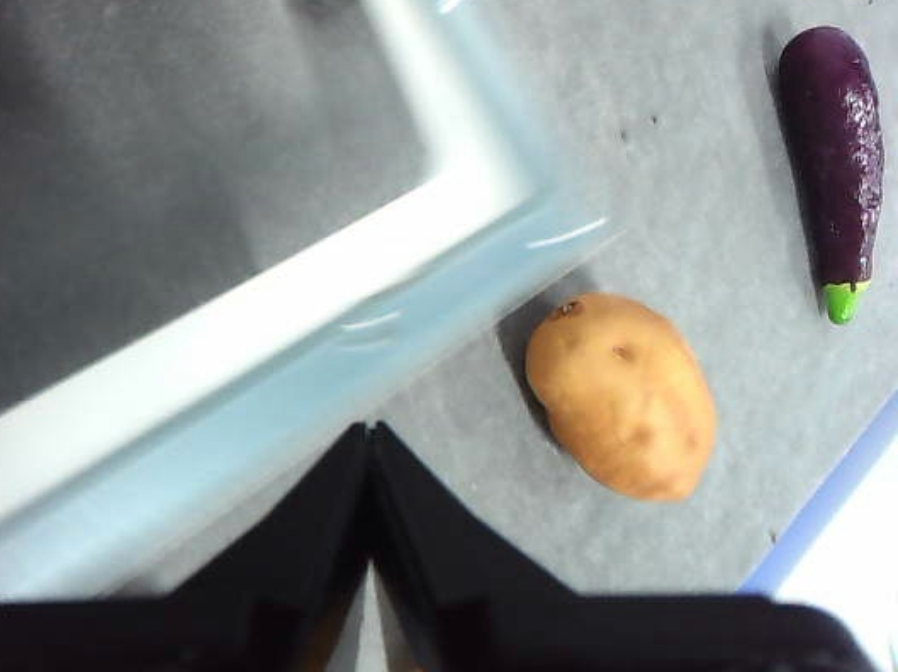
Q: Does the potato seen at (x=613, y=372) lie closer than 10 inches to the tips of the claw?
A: Yes
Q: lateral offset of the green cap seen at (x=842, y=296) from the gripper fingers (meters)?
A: The side offset from the fingertips to the green cap seen at (x=842, y=296) works out to 0.279 meters right.
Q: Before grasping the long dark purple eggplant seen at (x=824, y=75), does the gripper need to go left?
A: No
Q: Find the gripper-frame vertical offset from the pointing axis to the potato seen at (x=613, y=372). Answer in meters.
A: The gripper's vertical error to the potato seen at (x=613, y=372), expressed in its own frame, is 0.059 meters down.
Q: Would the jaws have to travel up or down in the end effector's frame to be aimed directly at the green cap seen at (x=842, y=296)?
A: In the tool frame, the vertical direction toward the green cap seen at (x=842, y=296) is down.
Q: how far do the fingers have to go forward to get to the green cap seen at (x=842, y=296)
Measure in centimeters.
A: The approach-axis offset between the TCP and the green cap seen at (x=842, y=296) is 32.2 centimeters.
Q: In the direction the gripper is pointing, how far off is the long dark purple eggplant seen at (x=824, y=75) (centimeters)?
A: The gripper's remaining advance to be level with the long dark purple eggplant seen at (x=824, y=75) is 32.8 centimeters.
